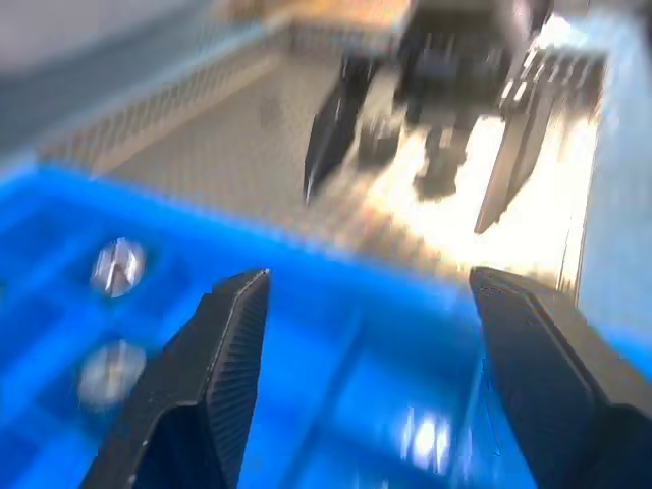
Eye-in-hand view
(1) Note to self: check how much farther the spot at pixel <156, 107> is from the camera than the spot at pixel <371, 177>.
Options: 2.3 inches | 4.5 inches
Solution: 4.5 inches
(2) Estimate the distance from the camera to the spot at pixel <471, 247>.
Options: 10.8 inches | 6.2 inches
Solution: 10.8 inches
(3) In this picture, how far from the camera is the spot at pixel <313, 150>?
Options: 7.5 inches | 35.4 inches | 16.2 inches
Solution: 7.5 inches
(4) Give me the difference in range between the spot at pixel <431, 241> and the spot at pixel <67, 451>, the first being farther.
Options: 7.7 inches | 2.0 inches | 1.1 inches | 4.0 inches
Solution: 4.0 inches
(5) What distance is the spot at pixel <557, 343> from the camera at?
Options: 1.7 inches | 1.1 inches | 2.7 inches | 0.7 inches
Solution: 2.7 inches
